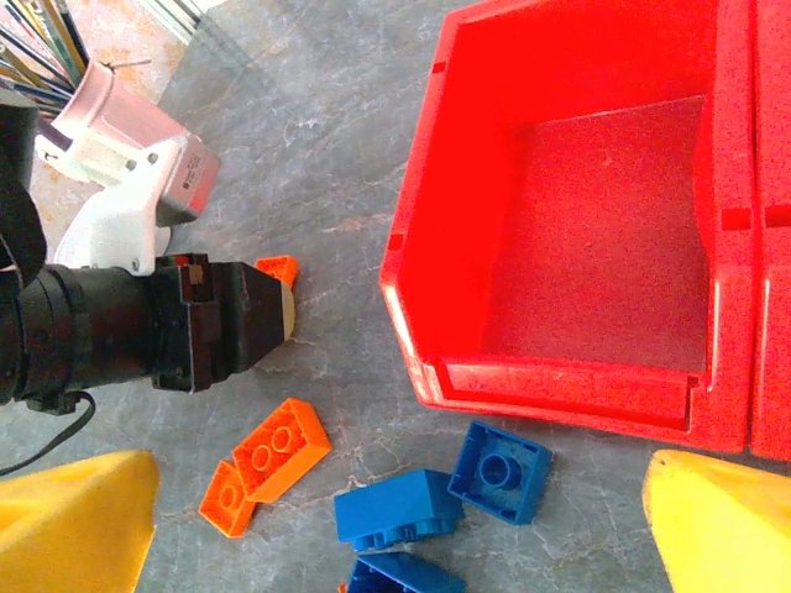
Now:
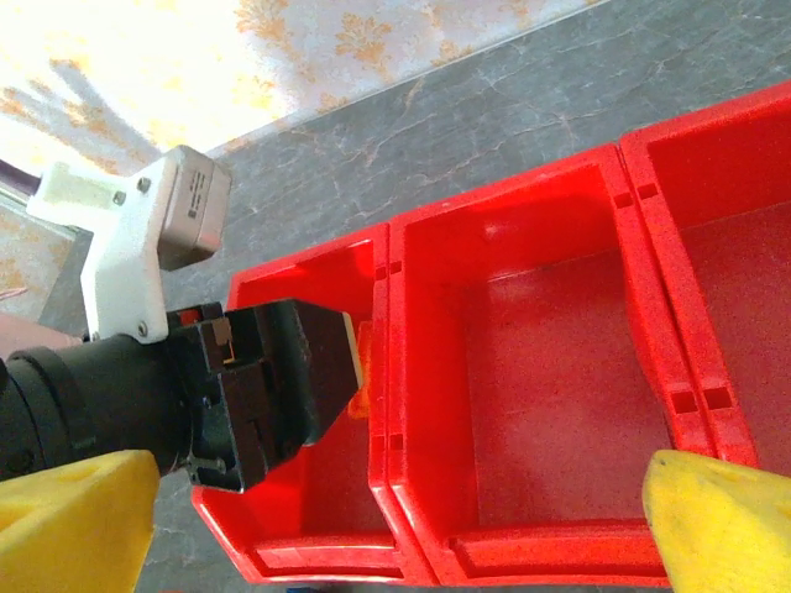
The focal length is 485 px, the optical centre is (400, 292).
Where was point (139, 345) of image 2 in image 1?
moved
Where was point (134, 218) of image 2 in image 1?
moved
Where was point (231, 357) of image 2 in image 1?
moved
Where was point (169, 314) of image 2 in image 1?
moved
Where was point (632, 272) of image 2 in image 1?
out of view
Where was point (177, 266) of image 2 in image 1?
moved
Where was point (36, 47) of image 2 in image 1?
out of view
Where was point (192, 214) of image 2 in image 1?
moved
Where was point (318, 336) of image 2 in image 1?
moved
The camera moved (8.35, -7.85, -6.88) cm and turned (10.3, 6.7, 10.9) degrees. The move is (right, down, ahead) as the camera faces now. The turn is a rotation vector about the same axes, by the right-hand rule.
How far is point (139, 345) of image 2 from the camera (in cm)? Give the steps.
In image 1: it moved, so can't triangulate
Estimated depth: about 17.5 cm
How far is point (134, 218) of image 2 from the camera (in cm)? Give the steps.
In image 1: it moved, so can't triangulate
Estimated depth: about 18.1 cm
